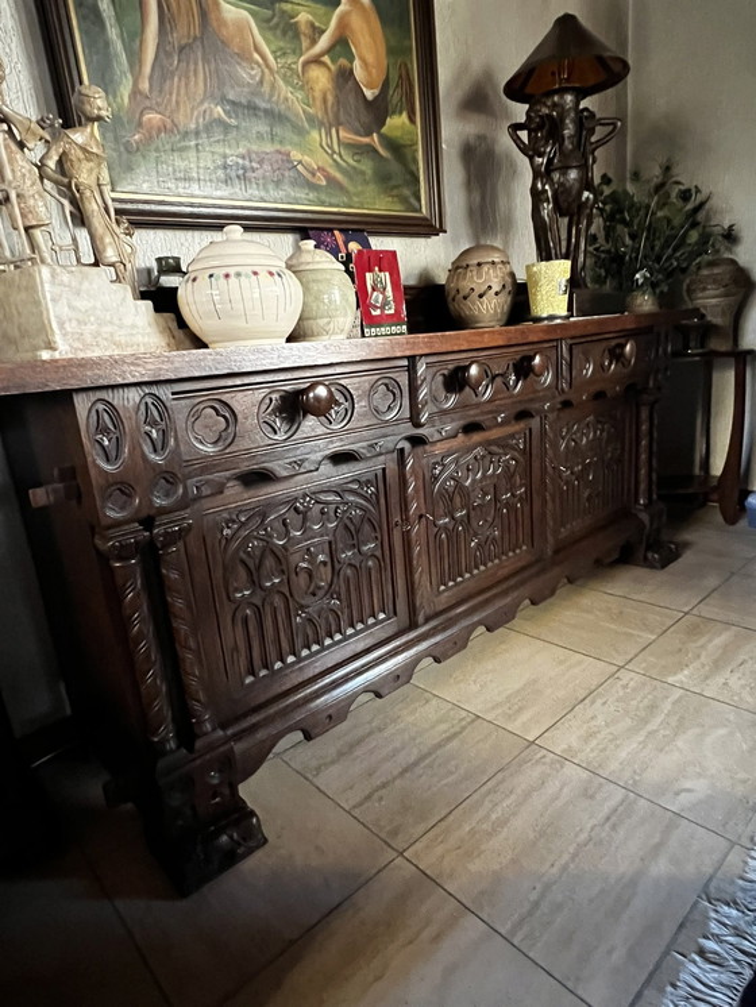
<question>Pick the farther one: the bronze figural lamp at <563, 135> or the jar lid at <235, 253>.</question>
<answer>The bronze figural lamp.</answer>
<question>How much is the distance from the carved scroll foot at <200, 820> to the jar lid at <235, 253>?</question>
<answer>82.2 centimeters.</answer>
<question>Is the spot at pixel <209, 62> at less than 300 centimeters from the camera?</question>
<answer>Yes.</answer>
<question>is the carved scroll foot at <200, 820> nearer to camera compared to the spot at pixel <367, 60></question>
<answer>Yes.</answer>
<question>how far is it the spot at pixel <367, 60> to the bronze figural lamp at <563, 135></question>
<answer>49.5 centimeters.</answer>
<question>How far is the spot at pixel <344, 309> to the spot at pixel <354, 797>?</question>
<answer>81.1 centimeters.</answer>
